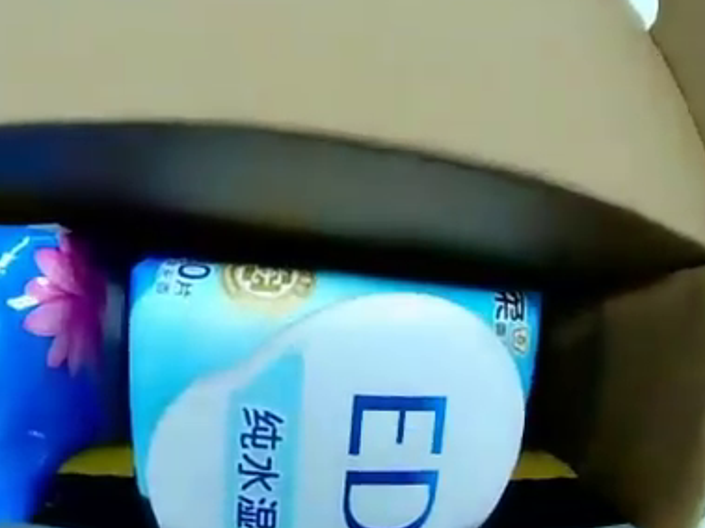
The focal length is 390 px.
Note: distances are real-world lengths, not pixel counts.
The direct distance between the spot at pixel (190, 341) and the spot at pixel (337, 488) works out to 4 centimetres.
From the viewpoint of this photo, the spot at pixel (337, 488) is 7 centimetres away.
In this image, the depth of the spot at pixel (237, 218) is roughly 7 centimetres.
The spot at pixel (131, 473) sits 7 centimetres from the camera.
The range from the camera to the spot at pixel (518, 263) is 8 centimetres.
